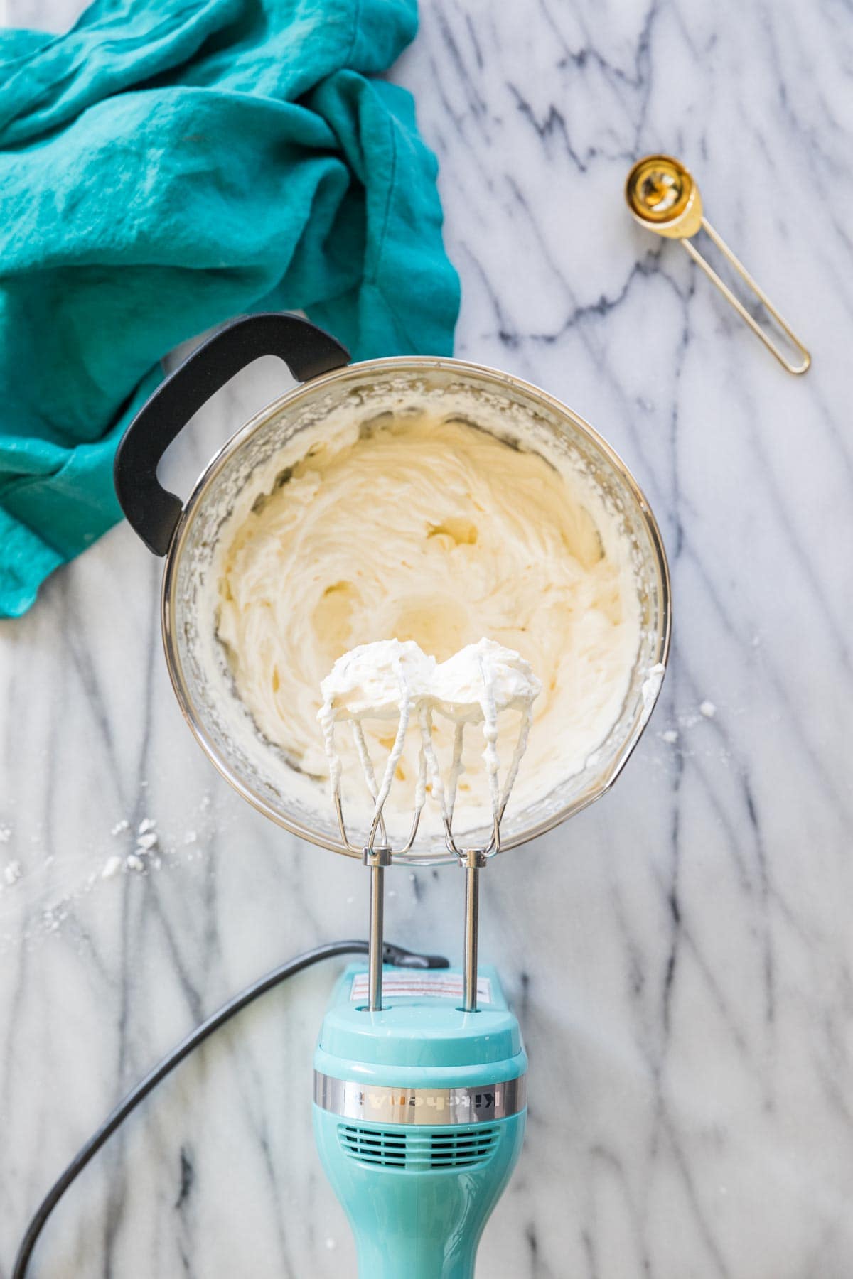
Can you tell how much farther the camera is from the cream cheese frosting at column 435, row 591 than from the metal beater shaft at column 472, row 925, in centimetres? The distance from the camera to the cream cheese frosting at column 435, row 591 exceeds that to the metal beater shaft at column 472, row 925 by 12.2 centimeters.
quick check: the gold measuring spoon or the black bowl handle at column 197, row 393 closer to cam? Of the two, the gold measuring spoon and the black bowl handle at column 197, row 393, the one nearest the camera is the black bowl handle.
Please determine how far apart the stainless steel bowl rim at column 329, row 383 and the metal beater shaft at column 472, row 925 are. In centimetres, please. The 3D distance between the stainless steel bowl rim at column 329, row 383 and the metal beater shaft at column 472, row 925 comes to 23.9 centimeters.
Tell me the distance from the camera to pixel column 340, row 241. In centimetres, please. The distance from the camera to pixel column 340, row 241 is 66.4 centimeters.
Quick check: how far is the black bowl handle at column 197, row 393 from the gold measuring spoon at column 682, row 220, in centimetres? The Euclidean distance from the black bowl handle at column 197, row 393 to the gold measuring spoon at column 682, row 220 measures 26.3 centimeters.
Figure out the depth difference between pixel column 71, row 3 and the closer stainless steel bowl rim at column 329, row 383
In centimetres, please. Seen from the camera, pixel column 71, row 3 lies further off than the stainless steel bowl rim at column 329, row 383 by about 9.5 centimeters.
